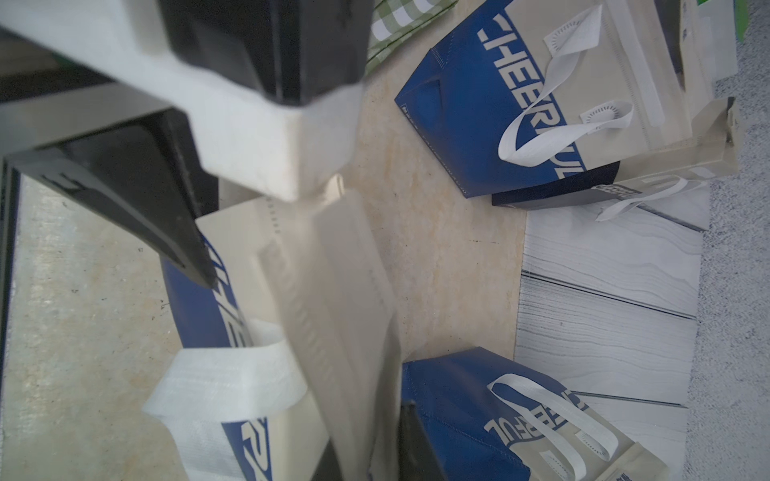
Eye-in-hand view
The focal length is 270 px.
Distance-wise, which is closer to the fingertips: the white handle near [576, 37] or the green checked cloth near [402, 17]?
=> the white handle
